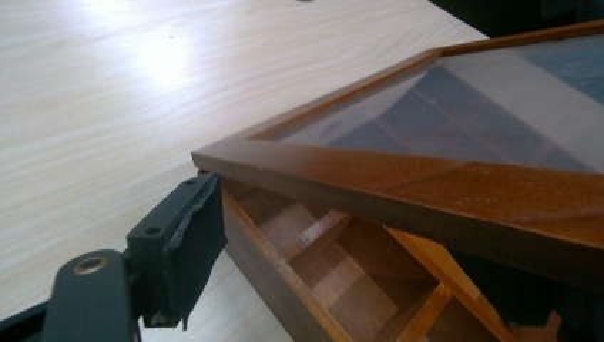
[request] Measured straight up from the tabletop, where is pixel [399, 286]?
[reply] 2.5 cm
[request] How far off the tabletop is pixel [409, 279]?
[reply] 3.7 cm
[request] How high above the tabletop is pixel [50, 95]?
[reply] 0.0 cm
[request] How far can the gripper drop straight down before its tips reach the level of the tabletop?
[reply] 10.4 cm
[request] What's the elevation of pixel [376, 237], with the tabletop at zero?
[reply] 4.3 cm
